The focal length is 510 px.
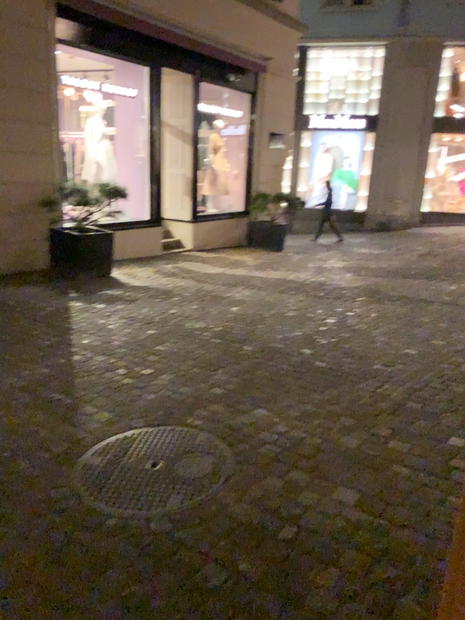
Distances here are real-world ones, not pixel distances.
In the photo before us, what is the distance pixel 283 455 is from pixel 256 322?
217 centimetres

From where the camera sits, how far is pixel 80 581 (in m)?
1.62

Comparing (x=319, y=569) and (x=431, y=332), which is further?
(x=431, y=332)

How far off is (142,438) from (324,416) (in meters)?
0.96

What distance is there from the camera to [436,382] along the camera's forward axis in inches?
127

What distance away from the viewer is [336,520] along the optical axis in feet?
6.14

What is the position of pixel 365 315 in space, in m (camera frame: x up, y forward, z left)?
(-0.11, 4.70, -1.24)

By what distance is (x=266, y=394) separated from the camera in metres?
2.99

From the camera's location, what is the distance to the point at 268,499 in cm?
200

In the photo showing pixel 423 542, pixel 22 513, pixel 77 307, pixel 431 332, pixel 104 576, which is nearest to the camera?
pixel 104 576

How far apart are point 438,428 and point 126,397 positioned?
5.56 ft

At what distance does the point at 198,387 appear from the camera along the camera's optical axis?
3.08 m

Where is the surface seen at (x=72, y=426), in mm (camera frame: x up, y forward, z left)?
(-620, 2572, 800)

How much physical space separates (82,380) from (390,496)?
76.1 inches

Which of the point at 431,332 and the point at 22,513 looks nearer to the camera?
the point at 22,513

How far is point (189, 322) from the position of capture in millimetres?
4391

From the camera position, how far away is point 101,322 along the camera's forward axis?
14.2ft

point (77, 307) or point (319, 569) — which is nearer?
point (319, 569)

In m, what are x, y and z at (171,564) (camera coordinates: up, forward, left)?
(-0.86, 1.67, 0.20)

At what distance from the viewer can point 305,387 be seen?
3105mm

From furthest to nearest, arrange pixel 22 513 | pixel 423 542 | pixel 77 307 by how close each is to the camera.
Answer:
pixel 77 307, pixel 22 513, pixel 423 542

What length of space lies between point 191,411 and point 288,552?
3.71 feet

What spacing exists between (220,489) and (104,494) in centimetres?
47
